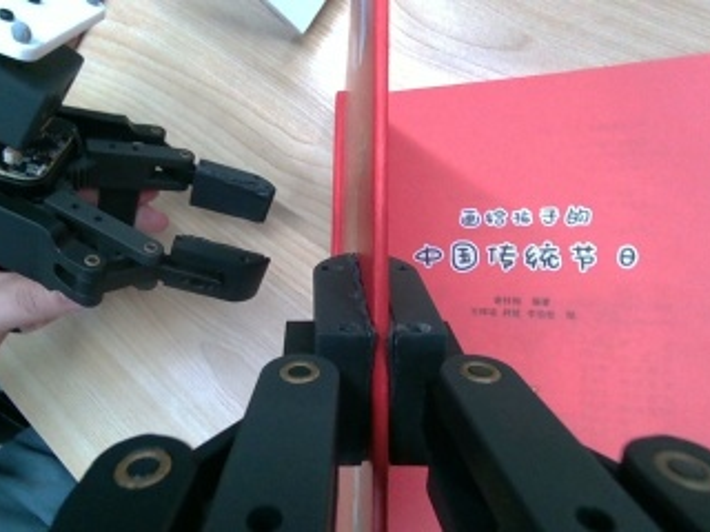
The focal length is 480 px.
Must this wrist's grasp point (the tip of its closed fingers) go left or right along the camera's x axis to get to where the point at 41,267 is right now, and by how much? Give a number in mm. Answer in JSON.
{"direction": "left", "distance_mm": 122}

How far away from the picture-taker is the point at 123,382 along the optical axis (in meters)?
0.287

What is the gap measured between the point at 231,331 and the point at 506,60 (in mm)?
201

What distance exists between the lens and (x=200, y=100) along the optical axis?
288 millimetres

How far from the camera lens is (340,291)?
96 millimetres

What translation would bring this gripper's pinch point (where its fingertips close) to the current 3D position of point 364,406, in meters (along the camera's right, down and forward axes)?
(0.001, 0.016, -0.028)

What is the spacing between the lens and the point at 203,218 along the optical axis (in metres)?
0.281

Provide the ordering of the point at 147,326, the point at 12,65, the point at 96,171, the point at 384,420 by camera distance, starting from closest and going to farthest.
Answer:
the point at 384,420 < the point at 12,65 < the point at 96,171 < the point at 147,326

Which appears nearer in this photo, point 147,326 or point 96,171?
point 96,171

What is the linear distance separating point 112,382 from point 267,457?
0.277 metres

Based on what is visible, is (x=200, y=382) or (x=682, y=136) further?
(x=200, y=382)

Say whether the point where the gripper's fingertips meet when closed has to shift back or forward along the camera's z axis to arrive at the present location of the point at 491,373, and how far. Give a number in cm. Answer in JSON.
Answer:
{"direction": "back", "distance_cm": 3.7}

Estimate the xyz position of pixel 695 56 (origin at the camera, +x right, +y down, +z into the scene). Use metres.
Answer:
(0.146, -0.090, 0.217)

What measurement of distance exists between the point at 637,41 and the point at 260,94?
18.9 centimetres

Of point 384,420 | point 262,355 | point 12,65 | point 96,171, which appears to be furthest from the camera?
point 262,355

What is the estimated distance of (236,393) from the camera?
26.6 cm

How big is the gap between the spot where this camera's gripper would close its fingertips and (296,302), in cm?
15.2

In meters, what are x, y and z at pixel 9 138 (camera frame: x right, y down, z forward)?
(-0.129, -0.048, 0.169)

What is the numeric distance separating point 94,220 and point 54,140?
0.150ft

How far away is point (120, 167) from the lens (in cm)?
21.6

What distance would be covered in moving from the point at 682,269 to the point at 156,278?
21.8cm

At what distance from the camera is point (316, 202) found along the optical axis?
0.262m

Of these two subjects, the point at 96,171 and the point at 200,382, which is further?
the point at 200,382

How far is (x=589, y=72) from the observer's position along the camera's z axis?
227mm

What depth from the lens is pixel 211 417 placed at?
26.8 centimetres

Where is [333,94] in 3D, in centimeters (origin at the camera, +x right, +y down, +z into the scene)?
(-1.2, -9.4, 26.4)

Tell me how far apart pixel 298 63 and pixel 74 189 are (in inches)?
5.50
